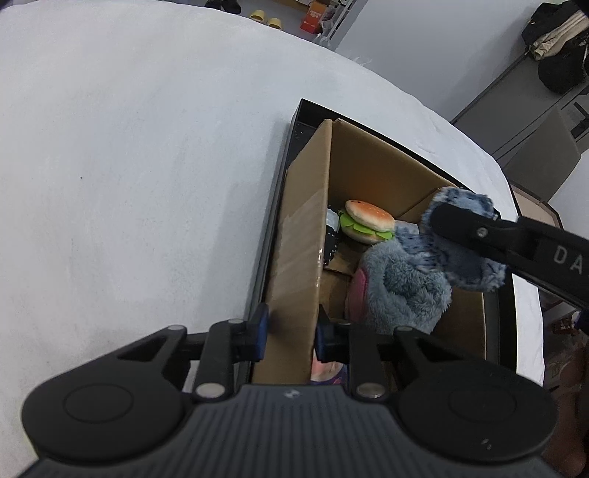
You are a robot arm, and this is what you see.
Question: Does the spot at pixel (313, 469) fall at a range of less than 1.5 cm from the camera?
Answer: No.

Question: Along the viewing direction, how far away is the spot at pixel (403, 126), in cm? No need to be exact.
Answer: It's roughly 45 cm from the lens.

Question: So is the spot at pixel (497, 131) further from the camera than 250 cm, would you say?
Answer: No.

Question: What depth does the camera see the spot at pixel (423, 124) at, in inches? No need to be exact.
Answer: Looks like 20 in.

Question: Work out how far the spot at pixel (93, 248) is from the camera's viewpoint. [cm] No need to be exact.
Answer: Looks like 17 cm.

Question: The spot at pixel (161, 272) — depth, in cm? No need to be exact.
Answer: I'd say 19 cm.

